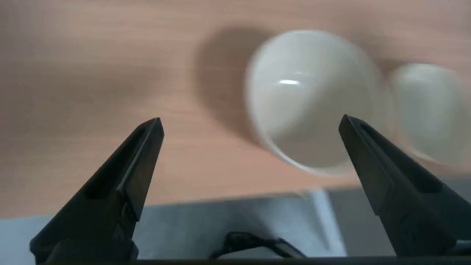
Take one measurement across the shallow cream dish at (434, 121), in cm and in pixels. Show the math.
True size: about 14.4 cm
Endpoints: (424, 64), (442, 163)
Size in pixels = sqrt((442 - 424)^2 + (163 - 64)^2) = 101 px
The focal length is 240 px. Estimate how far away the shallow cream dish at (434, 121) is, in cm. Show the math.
Depth = focal length * true size / size in pixels = 240 * 14.4 / 101 = 34.2 cm
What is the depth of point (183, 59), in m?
0.29
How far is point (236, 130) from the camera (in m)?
0.29
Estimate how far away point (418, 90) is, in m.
0.35
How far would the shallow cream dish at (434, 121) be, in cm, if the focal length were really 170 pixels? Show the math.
Depth = focal length * true size / size in pixels = 170 * 14.4 / 101 = 24.2 cm
